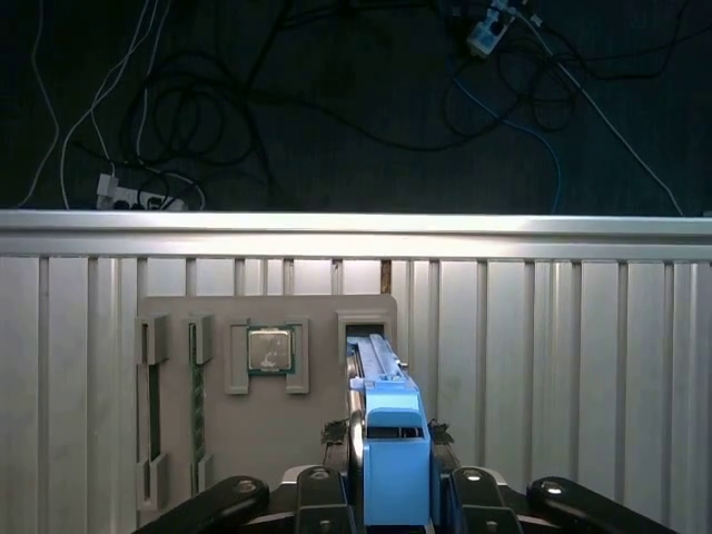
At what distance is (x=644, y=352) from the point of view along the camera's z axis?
0.364 meters

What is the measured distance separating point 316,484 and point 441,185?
3.777 ft

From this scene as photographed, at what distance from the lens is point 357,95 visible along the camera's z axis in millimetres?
1181

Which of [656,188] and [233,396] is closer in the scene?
[233,396]

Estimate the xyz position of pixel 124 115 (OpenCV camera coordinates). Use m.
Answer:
(-0.624, -0.424, 1.176)

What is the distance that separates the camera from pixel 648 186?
121.1 cm

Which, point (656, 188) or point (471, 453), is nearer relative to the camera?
point (471, 453)

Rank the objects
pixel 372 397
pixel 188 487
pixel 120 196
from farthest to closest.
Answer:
pixel 120 196
pixel 188 487
pixel 372 397

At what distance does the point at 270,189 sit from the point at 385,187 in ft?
1.008

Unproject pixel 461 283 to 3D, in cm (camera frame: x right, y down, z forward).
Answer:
(8.6, 0.9, 36.1)

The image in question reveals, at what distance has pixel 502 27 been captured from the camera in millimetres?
1171

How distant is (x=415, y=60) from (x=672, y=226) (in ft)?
3.233

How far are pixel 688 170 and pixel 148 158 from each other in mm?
1483

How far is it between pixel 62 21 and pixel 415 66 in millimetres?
963

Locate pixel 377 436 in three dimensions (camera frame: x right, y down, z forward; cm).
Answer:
(0.7, 5.1, 13.6)

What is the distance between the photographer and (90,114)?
3.860 ft

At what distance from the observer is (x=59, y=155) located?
1.176 m

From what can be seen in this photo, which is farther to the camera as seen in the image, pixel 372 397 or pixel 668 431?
pixel 668 431

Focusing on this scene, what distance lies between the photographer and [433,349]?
0.361m

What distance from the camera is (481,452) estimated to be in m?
0.361

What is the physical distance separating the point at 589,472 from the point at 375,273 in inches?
9.60

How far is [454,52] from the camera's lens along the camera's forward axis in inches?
46.76

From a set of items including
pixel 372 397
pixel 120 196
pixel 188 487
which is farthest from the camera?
pixel 120 196
